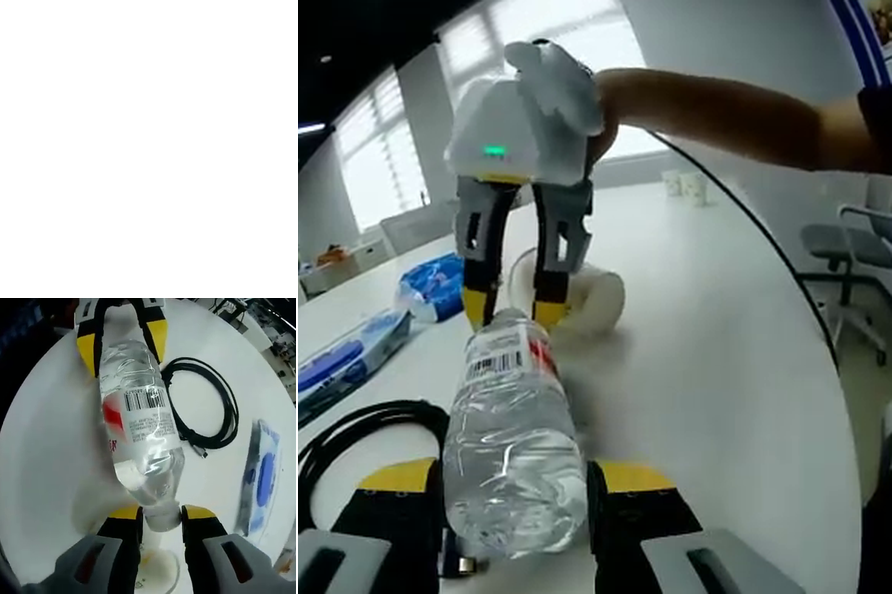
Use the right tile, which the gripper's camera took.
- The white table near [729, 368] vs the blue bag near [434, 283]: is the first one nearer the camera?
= yes
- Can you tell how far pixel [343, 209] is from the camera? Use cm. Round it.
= 350
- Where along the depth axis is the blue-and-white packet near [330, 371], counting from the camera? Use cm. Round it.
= 23
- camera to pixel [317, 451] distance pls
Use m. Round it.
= 0.14
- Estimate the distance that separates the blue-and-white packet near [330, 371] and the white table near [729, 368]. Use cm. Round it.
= 34
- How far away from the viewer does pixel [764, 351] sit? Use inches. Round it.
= 8
